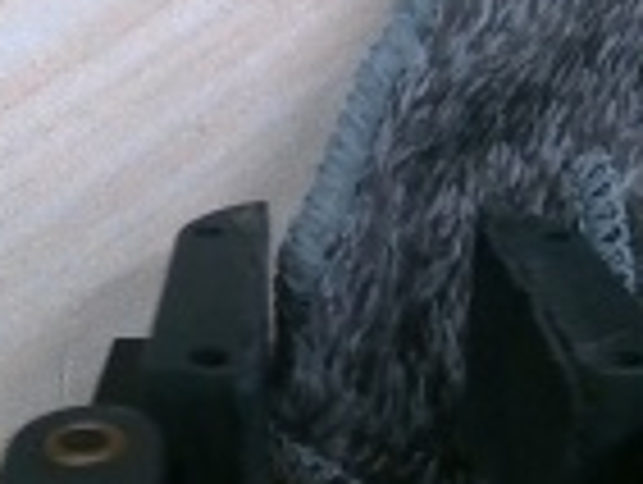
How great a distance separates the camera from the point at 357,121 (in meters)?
0.10

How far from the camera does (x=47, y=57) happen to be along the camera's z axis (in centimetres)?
12.4

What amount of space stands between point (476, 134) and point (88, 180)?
0.05 meters

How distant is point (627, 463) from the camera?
0.236 ft

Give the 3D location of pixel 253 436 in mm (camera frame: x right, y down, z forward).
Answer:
(-5, 15, 75)

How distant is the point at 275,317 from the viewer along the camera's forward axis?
0.10 m

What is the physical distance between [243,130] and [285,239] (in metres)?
0.03

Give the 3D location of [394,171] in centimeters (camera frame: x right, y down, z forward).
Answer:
(0.8, -0.7, 10.4)

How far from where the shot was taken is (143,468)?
0.07 meters

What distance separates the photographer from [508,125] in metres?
0.11

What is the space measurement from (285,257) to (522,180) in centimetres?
3.0

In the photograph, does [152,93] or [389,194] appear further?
[152,93]

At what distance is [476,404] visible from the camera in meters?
0.09

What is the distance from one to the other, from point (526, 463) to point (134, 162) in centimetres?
6.3

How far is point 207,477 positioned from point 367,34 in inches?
3.03

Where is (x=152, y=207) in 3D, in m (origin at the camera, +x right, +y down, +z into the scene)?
(-0.020, -0.004, 0.119)

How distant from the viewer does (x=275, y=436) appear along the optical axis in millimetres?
91

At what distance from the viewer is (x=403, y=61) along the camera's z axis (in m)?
0.11
